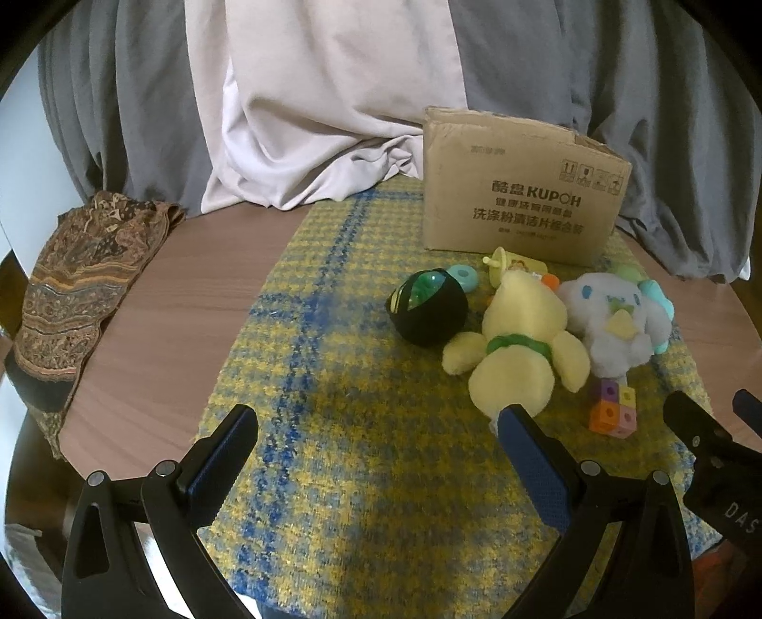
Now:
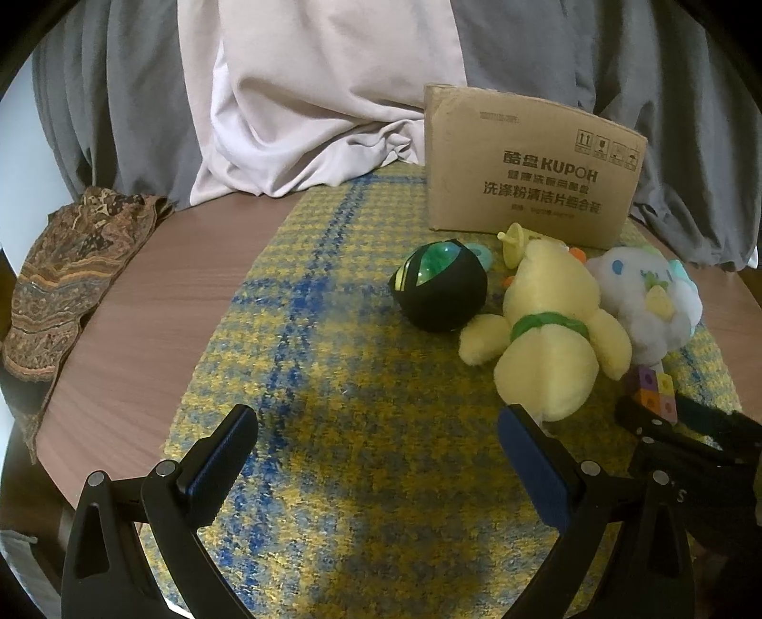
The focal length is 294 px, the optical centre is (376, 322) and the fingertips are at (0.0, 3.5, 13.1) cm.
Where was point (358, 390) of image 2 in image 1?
[359, 393]
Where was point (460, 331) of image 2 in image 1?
[443, 347]
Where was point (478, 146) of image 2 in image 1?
[468, 177]
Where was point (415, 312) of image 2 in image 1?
[406, 330]
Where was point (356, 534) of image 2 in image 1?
[355, 508]
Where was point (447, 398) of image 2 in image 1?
[430, 401]
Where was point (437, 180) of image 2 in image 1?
[430, 207]
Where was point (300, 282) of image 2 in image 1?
[309, 298]
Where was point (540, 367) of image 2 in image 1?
[505, 380]
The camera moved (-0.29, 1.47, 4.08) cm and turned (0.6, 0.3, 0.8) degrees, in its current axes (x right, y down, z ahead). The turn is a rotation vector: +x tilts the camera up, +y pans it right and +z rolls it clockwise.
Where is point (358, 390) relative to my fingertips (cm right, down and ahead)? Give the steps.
Same point in image 1: (359, 393)
Lens distortion: small
Without the rotation = (359, 393) rotated by (-0.6, -0.3, -0.8) degrees = (358, 397)
Parallax in y = 397 − 390 = 7 px, too small to triangulate
Estimated depth ≈ 17.8 cm
Right of the camera = (x − centre x) × depth ÷ focal length = (358 − 376) × 17.8 ÷ 294 = -1.1 cm
Down from the camera = (y − centre y) × depth ÷ focal length = (390 − 322) × 17.8 ÷ 294 = 4.1 cm
Offset = (right, down, depth) − fingertips = (-1.1, 4.1, 17.8) − (0.0, 3.5, 13.1) = (-1.1, 0.6, 4.7) cm
Is that point where the fingertips would close? no
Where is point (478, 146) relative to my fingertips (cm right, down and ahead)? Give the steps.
Same point in image 1: (468, 177)
Lens distortion: too large to triangulate
Estimated depth ≈ 21.6 cm
Right of the camera ≈ 9.1 cm
Down from the camera ≈ -15.7 cm
Offset = (right, down, depth) − fingertips = (9.1, -15.7, 21.6) − (0.0, 3.5, 13.1) = (9.1, -19.2, 8.5) cm
Is that point where the fingertips would close? no
